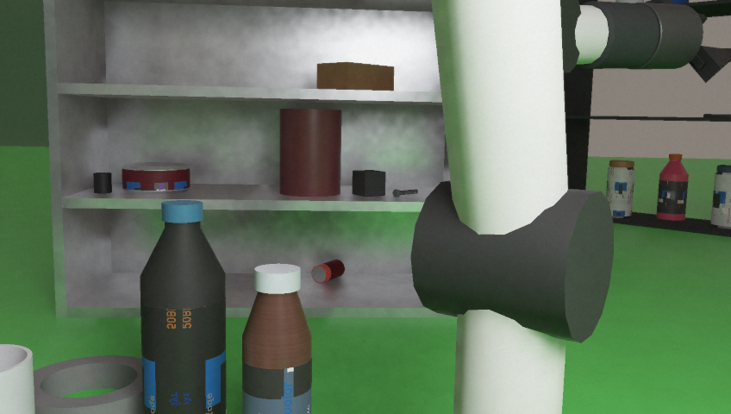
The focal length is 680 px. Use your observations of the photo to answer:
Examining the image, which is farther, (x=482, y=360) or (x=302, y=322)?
(x=302, y=322)

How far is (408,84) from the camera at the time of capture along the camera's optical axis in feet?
3.27

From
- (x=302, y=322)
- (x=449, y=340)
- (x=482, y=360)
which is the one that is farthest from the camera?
(x=449, y=340)

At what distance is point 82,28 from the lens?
864mm

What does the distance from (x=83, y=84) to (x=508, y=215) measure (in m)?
0.64

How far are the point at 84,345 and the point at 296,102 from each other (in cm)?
44.7

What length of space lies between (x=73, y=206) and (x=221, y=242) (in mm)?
249

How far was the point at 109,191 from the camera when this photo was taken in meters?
0.86

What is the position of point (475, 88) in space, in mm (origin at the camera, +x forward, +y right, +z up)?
(277, 45, 48)

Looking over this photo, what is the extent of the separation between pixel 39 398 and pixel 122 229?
489 mm

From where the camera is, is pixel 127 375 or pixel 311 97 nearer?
pixel 127 375

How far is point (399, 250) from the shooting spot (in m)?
1.03

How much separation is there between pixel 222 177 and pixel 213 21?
0.731 feet

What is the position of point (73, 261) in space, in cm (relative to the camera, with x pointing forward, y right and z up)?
(84.2, -36.2, -6.8)

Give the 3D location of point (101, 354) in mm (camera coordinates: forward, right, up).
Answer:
(699, -272, -152)

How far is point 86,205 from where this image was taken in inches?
31.64

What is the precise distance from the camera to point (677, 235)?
152.4cm

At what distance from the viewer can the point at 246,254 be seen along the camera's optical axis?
1013 mm

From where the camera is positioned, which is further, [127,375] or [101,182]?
[101,182]

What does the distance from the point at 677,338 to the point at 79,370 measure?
2.114ft

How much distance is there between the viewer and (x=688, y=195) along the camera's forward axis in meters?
2.38

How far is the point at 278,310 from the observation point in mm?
433

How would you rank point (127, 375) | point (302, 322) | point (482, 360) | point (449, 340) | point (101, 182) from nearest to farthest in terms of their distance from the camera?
point (482, 360)
point (302, 322)
point (127, 375)
point (449, 340)
point (101, 182)
